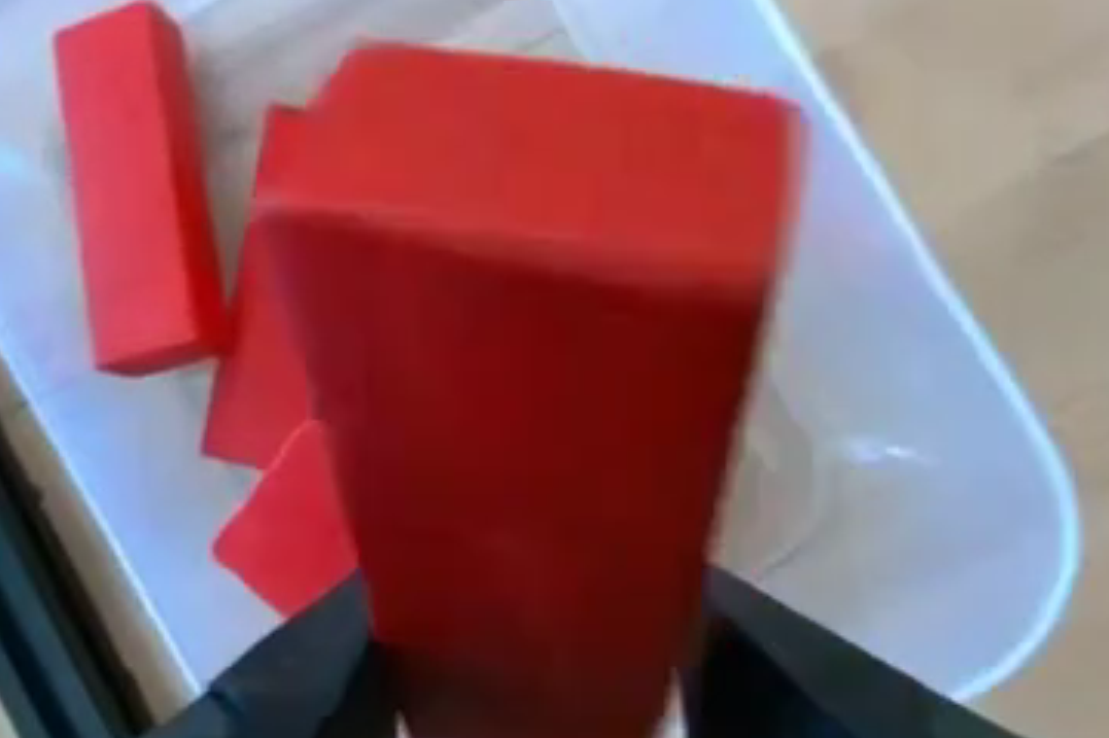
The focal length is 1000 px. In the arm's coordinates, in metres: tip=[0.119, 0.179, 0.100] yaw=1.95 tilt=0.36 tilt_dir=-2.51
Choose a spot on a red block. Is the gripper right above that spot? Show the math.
Red block: at (532, 433)
Spot straight below the gripper: (552, 616)
Gap right in the image: about -0.001 m
Gap up in the image: about 0.020 m
Image right, in the arm's axes = (cos(yaw), sin(yaw)) = (cos(1.95), sin(1.95)) = (-0.370, 0.929)
Image up, in the arm's axes = (-sin(yaw), cos(yaw)) = (-0.929, -0.370)
Move = gap right * image right + gap up * image up = -0.001 * (-0.370, 0.929) + 0.020 * (-0.929, -0.370) = (-0.018, -0.008) m
Target = tip + move = (0.119, 0.179) + (-0.018, -0.008) = (0.101, 0.171) m
Length of the move = sqrt((-0.018)^2 + (-0.008)^2) = 0.01970 m
Lined up (within 0.02 m)? 0.01970 < 0.02, so yes
